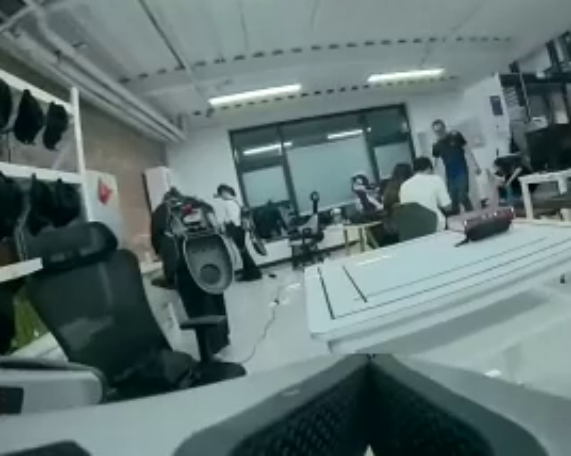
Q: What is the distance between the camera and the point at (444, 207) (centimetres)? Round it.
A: Approximately 272 centimetres.
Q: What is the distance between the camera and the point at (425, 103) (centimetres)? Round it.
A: Approximately 424 centimetres.
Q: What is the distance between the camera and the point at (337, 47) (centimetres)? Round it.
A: Approximately 375 centimetres.
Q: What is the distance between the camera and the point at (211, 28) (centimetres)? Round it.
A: Approximately 299 centimetres.
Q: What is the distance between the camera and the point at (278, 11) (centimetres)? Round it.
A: Approximately 283 centimetres.
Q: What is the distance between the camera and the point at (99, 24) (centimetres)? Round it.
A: Approximately 251 centimetres.
